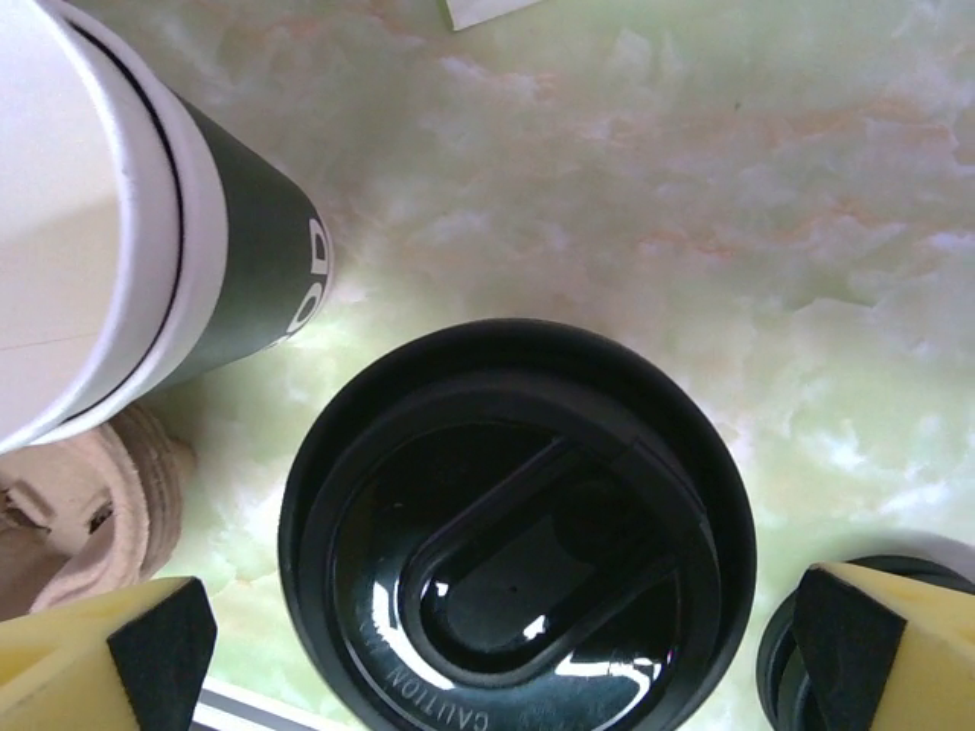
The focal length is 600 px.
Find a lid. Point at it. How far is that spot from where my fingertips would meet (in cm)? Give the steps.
Where the fingertips would meet: at (502, 598), depth ≈ 9.3 cm
Lid: at (506, 555), depth ≈ 9.6 cm
Ahead = object depth − fingertip depth = 9.6 − 9.3 = 0.3 cm
Right of the fingertips ≈ 0.1 cm
Down from the fingertips ≈ -0.6 cm
Distance = √(ahead² + right² + down²) = √(0.3² + 0.1² + (-0.6)²) = 0.7 cm
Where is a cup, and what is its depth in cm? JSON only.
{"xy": [163, 255], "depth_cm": 10.4}
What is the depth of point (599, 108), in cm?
20.5
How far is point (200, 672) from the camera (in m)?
0.091
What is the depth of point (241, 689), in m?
0.242
